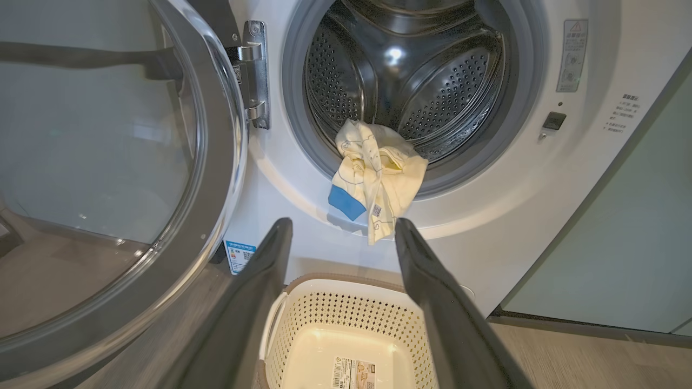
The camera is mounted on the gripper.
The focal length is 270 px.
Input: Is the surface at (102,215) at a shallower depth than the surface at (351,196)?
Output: Yes
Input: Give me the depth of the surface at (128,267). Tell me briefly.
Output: Somewhere near 10.8 in.
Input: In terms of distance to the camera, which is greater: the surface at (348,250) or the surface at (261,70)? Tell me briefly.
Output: I think the surface at (348,250).
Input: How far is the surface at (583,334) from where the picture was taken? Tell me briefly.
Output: 24.4 in or so.
